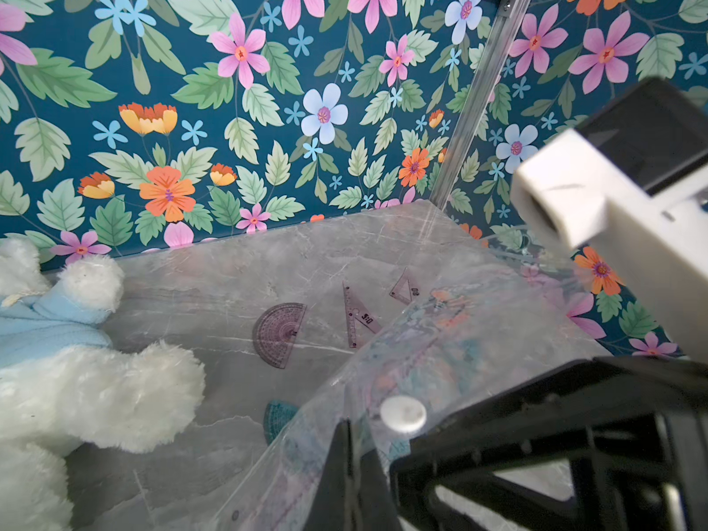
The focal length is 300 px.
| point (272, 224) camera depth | 57 centimeters |
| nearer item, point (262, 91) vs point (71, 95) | Point (71, 95) |
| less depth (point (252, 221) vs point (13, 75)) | Point (13, 75) |
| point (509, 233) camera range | 66 centimeters |
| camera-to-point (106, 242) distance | 44 centimeters |
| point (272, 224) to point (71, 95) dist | 30 centimeters |
